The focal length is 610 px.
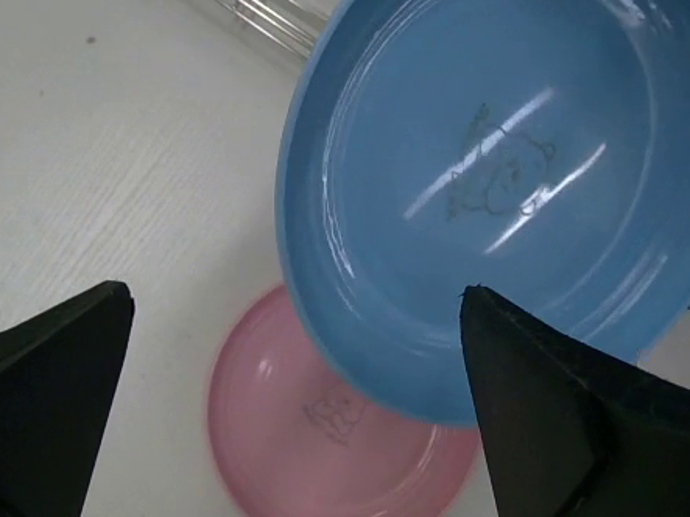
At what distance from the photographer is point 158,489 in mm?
417

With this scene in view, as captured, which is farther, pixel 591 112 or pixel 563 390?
pixel 591 112

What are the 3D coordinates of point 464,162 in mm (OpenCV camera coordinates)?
(45, -36, 231)

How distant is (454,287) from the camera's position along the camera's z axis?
0.244 meters

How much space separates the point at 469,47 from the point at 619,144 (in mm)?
80

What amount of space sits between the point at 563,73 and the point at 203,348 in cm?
30.5

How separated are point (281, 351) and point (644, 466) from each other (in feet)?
1.274

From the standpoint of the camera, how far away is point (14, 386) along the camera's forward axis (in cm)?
9.4

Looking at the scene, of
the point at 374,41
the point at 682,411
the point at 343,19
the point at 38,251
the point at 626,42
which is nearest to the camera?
the point at 682,411

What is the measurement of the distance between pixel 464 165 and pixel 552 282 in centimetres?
6.7

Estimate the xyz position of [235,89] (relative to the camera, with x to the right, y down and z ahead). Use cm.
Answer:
(-8.5, -13.1, 46.5)

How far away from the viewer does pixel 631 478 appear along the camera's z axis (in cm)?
7.0

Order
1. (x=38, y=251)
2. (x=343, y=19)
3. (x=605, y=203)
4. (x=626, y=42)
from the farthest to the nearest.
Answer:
(x=38, y=251)
(x=605, y=203)
(x=626, y=42)
(x=343, y=19)

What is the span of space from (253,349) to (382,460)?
4.81 inches

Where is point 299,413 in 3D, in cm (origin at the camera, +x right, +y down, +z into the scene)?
(-3.3, 11.0, 44.1)

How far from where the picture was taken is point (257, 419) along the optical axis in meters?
0.435

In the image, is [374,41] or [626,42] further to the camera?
[626,42]

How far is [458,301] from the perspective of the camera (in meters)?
0.246

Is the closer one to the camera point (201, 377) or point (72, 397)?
point (72, 397)

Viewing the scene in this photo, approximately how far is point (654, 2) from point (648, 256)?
103mm

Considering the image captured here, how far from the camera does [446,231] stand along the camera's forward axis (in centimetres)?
23.6

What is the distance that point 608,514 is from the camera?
0.248ft

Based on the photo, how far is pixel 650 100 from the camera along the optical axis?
0.246 meters
